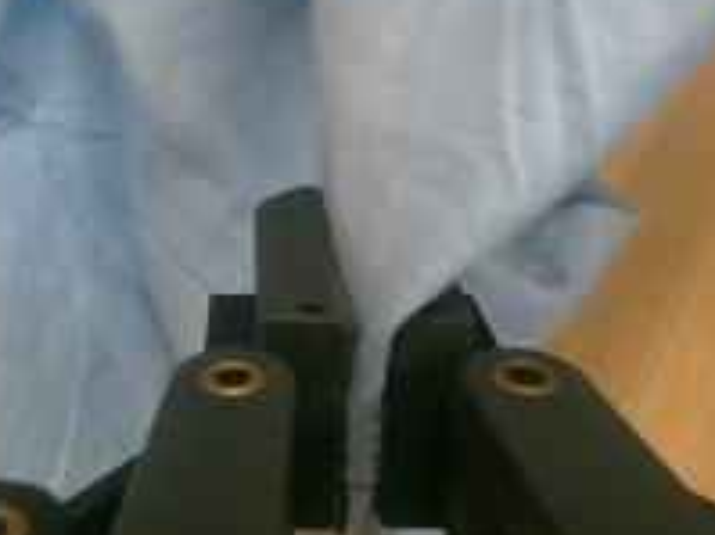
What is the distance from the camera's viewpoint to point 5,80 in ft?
0.583

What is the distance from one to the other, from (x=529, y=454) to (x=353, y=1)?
0.074m

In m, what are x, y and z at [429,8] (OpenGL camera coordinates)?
(0.010, 0.036, -0.107)

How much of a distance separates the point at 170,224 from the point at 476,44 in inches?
3.60

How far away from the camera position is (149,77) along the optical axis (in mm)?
175

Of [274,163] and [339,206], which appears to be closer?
[339,206]

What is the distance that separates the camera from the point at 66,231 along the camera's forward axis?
169 mm

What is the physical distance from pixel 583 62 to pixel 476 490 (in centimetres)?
5.3

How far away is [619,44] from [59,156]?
0.427ft

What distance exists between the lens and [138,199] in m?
0.171

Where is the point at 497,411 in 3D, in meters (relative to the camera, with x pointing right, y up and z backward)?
(0.012, -0.012, -0.070)

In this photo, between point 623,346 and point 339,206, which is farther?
point 623,346

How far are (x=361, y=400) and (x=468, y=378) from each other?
0.015m

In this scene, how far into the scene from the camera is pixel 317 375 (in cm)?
8.1

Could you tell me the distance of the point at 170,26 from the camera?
182mm

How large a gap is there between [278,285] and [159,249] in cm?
9.0

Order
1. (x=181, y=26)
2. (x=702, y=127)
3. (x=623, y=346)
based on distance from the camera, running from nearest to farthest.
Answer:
(x=181, y=26) < (x=623, y=346) < (x=702, y=127)

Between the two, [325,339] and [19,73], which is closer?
[325,339]

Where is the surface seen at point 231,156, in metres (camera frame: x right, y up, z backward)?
(-0.029, 0.026, -0.175)

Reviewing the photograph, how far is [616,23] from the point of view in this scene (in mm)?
98

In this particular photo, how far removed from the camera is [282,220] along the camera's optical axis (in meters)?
0.103

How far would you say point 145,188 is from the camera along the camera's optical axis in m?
0.172

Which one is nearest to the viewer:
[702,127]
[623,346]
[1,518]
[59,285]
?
[1,518]
